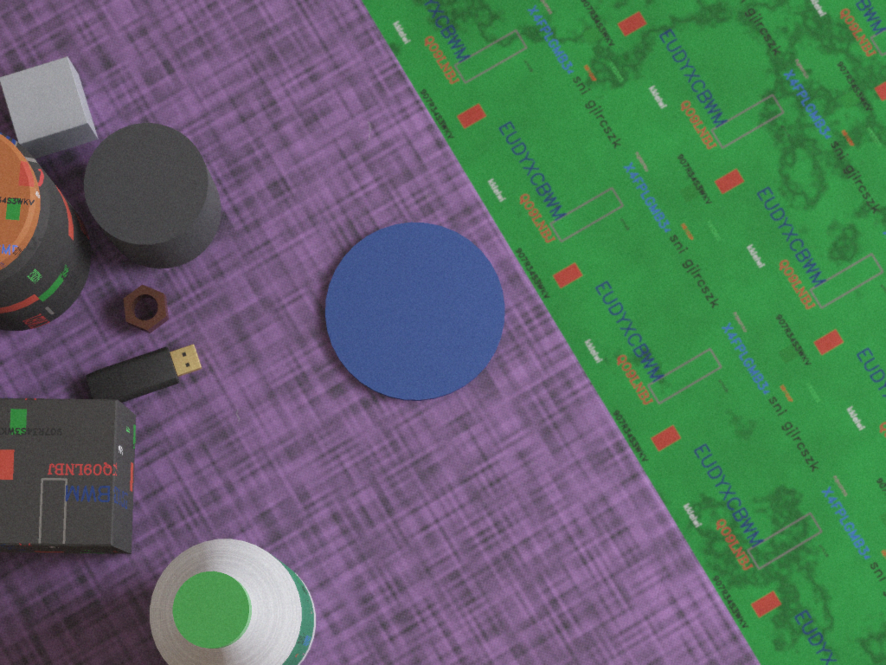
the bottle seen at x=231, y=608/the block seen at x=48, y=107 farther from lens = the block
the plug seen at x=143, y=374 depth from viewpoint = 1.113 meters
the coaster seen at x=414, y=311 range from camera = 1.121 meters
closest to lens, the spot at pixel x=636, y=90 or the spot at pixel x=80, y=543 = the spot at pixel x=80, y=543
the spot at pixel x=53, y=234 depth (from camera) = 1.021 meters
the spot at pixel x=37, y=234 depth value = 1.003 meters
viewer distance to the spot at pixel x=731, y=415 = 1.971 meters
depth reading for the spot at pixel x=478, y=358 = 1.118 meters
